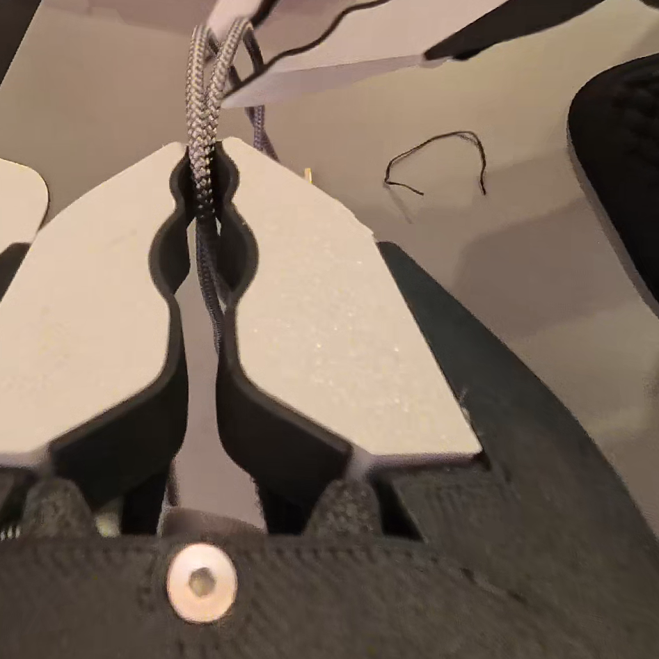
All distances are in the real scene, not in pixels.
From the spot at 512,257 to the spot at 191,195 it is 0.305m.
From the spot at 499,265 to the spot at 521,312 it is 0.030m.
From the spot at 448,429 to the spot at 367,303 it is 0.021m.
Out of the spot at 512,257 and the spot at 380,386, closest to the camera is the spot at 380,386.
For the spot at 367,303 versus the spot at 191,195, closer to the camera is the spot at 367,303.
The depth of the spot at 499,265 is 0.382m.
